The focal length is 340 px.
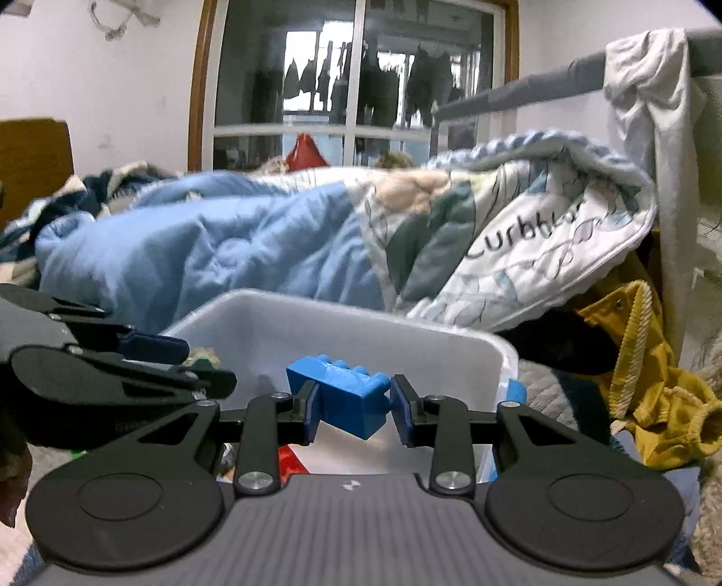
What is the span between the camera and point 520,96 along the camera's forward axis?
1.992 ft

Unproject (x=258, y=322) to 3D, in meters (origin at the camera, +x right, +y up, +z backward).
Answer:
(-0.096, -0.021, -0.323)

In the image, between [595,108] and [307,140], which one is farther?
[307,140]

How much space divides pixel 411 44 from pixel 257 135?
1.39m

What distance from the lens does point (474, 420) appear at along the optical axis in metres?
0.09

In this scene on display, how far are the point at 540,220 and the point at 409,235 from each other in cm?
14.8

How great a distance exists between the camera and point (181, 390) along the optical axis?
5.28 inches

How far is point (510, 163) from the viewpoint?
35.1 cm

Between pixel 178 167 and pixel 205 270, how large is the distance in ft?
7.27

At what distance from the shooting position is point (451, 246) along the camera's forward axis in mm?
349

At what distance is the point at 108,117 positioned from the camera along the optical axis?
1.57 metres

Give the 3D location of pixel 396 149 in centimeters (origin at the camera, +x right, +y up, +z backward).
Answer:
(30.9, 117.2, -239.8)

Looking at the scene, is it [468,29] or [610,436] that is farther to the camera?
[468,29]

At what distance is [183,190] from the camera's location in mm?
443

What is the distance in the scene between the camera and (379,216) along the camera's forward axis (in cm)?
35.9

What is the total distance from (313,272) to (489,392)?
0.22 meters

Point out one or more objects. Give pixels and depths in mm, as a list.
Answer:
- grey rail [519,95]: 610 mm
- blue toy brick [343,397]: 122 mm
- patterned blanket [519,235]: 321 mm
- dark garment [560,343]: 287 mm

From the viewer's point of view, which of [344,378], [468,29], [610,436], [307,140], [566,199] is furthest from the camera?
[468,29]
